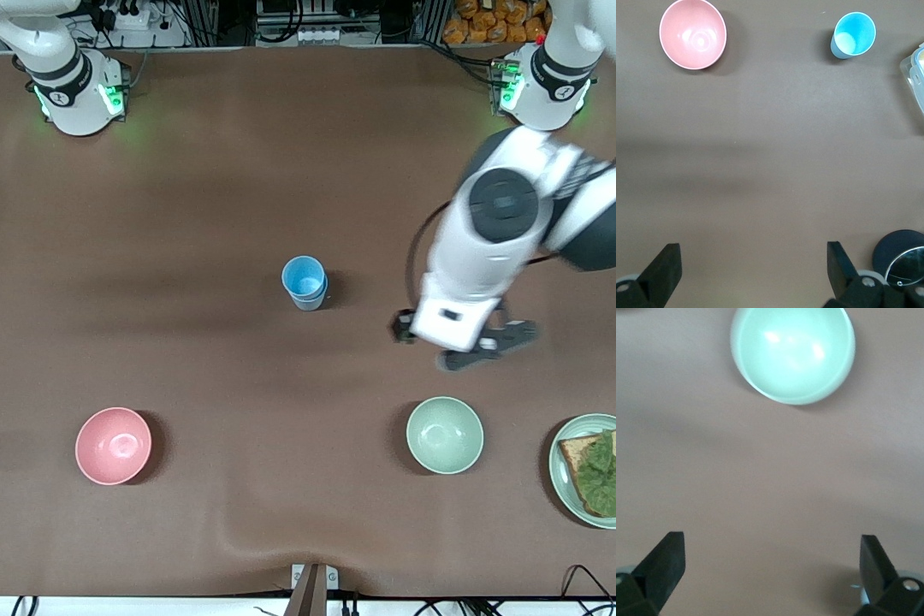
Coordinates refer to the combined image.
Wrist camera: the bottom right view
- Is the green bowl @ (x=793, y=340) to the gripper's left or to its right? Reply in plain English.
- Looks like right.
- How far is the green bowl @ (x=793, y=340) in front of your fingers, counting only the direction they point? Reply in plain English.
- Approx. 23.0 cm.
